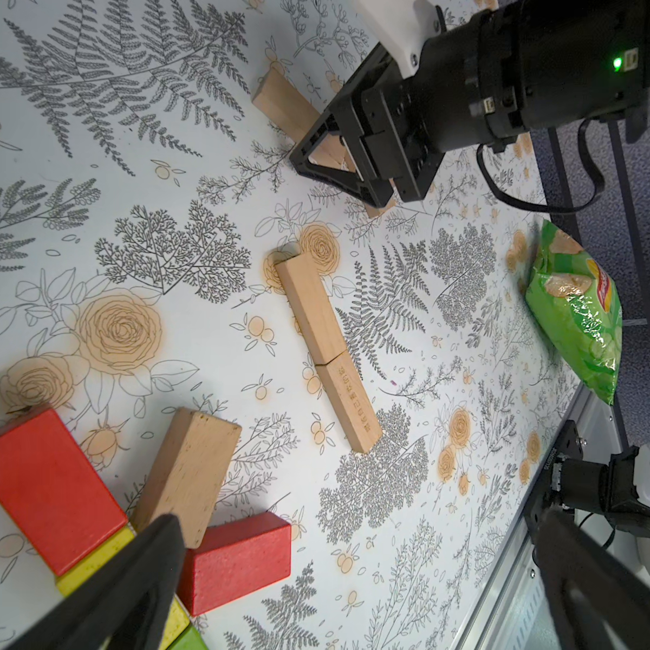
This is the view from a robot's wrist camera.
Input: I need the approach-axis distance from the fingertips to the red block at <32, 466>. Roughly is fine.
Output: Close to 0.04 metres.
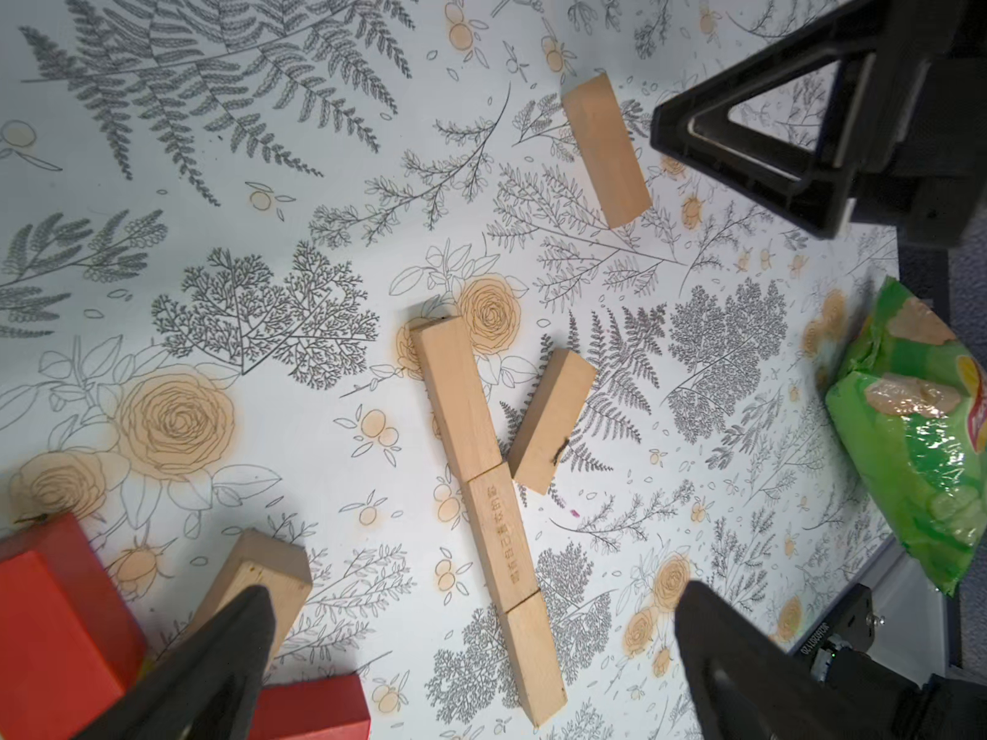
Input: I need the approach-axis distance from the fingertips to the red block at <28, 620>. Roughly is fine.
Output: Close to 0.02 metres.
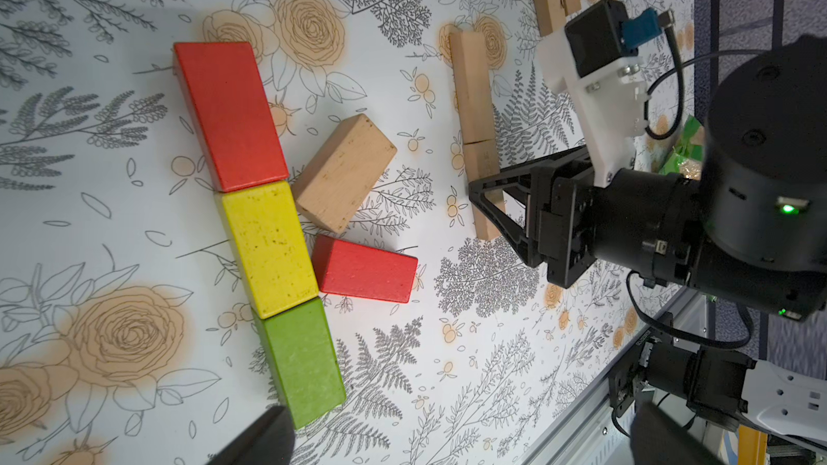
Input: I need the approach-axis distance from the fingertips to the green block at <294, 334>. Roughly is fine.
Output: Close to 0.07 metres.
